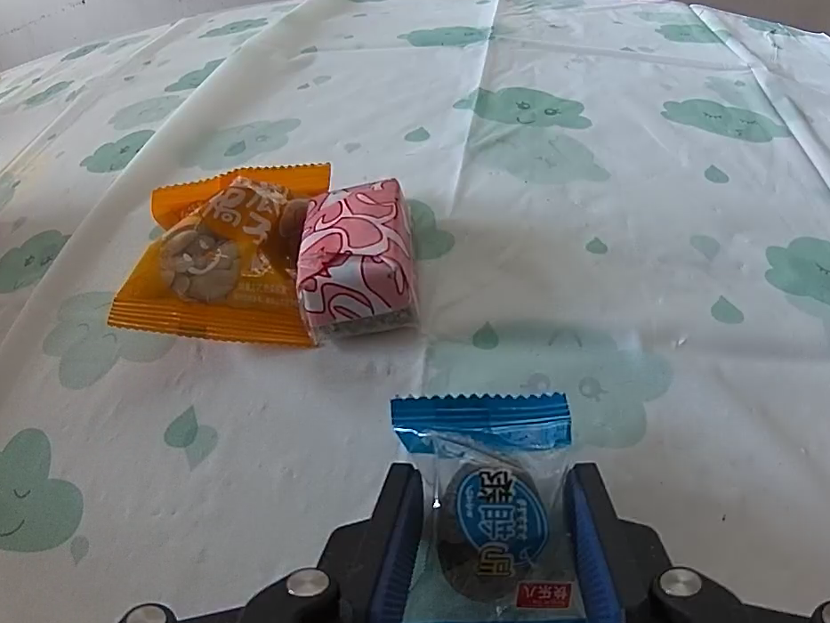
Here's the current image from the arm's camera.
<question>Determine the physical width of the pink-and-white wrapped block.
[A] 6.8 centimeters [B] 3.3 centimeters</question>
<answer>B</answer>
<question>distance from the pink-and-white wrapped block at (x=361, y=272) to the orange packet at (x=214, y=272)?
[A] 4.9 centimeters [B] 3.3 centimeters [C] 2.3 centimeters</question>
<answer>A</answer>
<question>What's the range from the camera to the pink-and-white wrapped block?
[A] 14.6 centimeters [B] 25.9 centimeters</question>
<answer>A</answer>
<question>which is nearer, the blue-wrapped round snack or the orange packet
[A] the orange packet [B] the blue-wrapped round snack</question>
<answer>B</answer>
